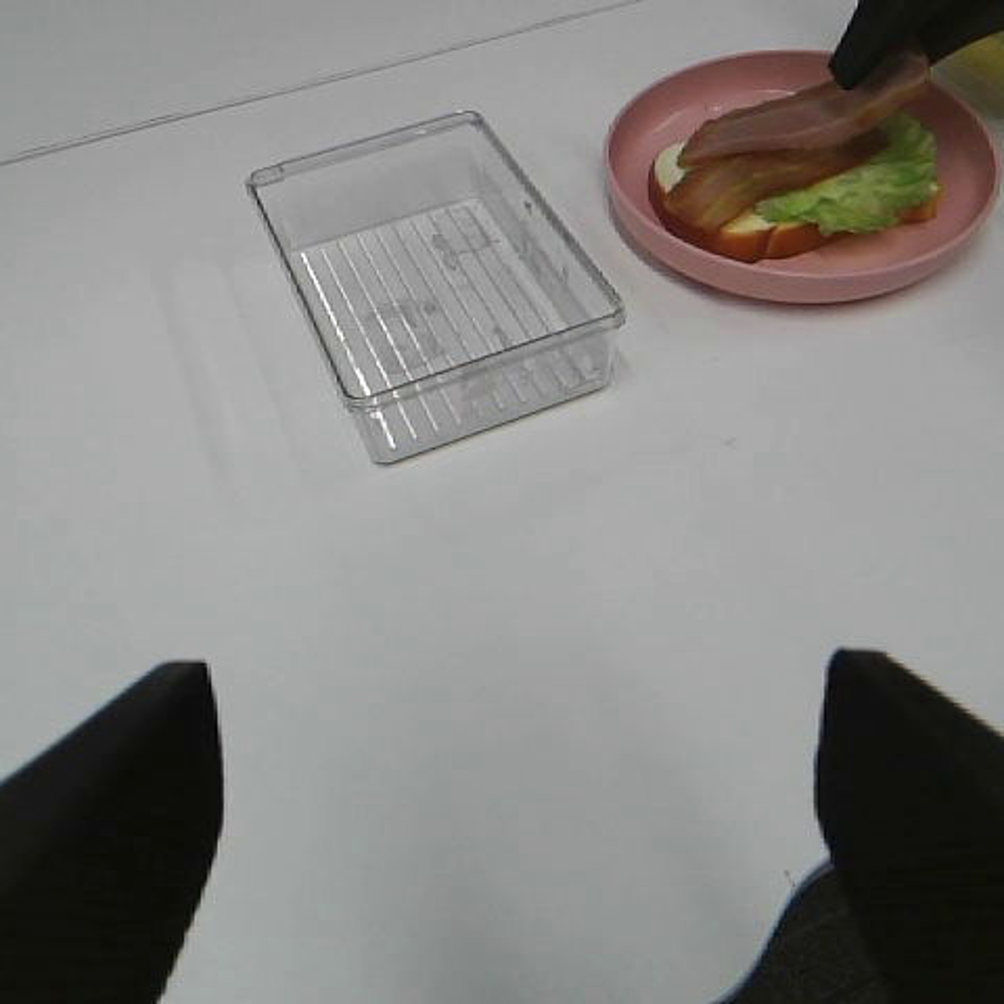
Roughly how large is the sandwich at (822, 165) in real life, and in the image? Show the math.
Real size ≈ 15.4 cm
Opposite edges: (662, 219), (930, 130)
Size in the image = sqrt((930 - 662)^2 + (219 - 130)^2) = 282 px
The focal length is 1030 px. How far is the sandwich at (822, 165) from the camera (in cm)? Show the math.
Distance = focal length * real size / size in the image = 1030 * 15.4 / 282 = 56.2 cm
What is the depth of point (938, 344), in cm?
50.4
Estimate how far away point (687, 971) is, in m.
0.327
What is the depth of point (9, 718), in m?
0.398
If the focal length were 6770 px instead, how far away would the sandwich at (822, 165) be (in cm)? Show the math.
Distance = focal length * real size / size in the image = 6770 * 15.4 / 282 = 369.7 cm
